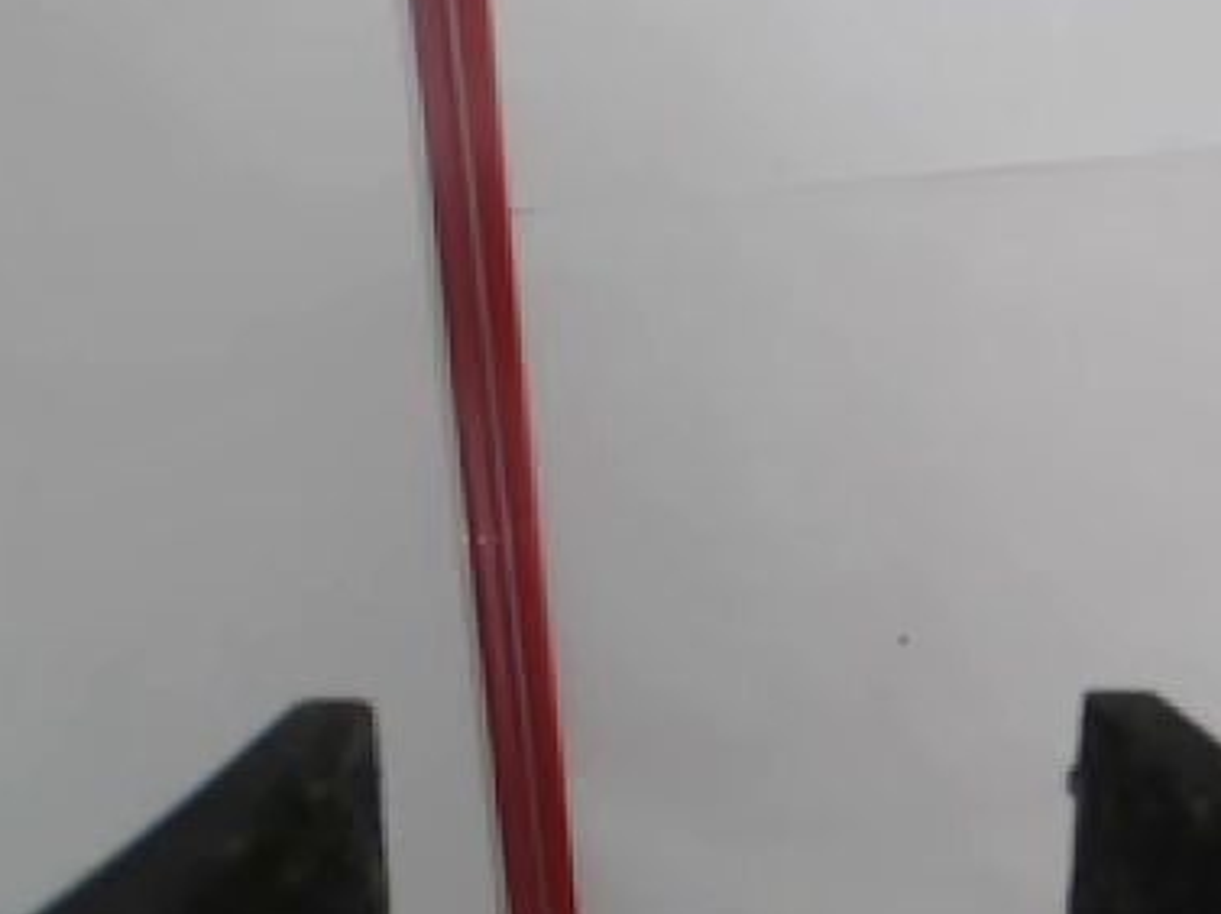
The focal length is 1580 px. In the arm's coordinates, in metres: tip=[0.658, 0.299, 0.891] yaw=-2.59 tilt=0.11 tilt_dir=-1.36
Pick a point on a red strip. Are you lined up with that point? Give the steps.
Red strip: at (516, 721)
Spot straight below the gripper: (689, 431)
Error right in the image ≈ -0.026 m
Error up in the image ≈ -0.045 m
Image right, in the arm's axes = (cos(yaw), sin(yaw)) = (cos(-2.59), sin(-2.59)) = (-0.852, -0.524)
Image up, in the arm's axes = (-sin(yaw), cos(yaw)) = (0.524, -0.852)
Move = error right * image right + error up * image up = -0.026 * (-0.852, -0.524) + (-0.045) * (0.524, -0.852) = (-0.001, 0.052) m
Target = tip + move = (0.658, 0.299) + (-0.001, 0.052) = (0.657, 0.351) m
Length of the move = sqrt((-0.001)^2 + 0.052^2) = 0.052 m
Lined up (within 0.02 m)? 0.052 >= 0.02, so no
